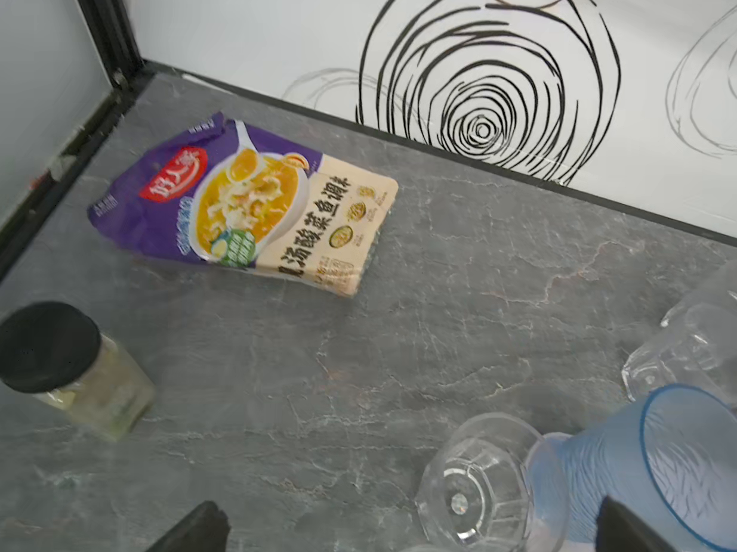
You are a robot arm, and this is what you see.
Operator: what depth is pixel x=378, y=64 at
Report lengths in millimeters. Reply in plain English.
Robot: In this image, the depth of pixel x=378, y=64 is roughly 483 millimeters.
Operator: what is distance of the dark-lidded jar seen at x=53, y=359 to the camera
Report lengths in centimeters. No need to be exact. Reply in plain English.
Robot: The depth of the dark-lidded jar seen at x=53, y=359 is 22 centimeters.
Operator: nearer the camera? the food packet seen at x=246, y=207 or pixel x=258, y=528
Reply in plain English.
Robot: In the comparison between the food packet seen at x=246, y=207 and pixel x=258, y=528, the closer to the camera is pixel x=258, y=528.
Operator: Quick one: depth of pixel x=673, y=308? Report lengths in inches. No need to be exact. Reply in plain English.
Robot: Pixel x=673, y=308 sits 17 inches from the camera.
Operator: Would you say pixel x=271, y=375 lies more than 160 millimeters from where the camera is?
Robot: Yes.
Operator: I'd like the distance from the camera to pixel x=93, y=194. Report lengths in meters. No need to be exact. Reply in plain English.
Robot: In this image, the depth of pixel x=93, y=194 is roughly 0.39 meters.
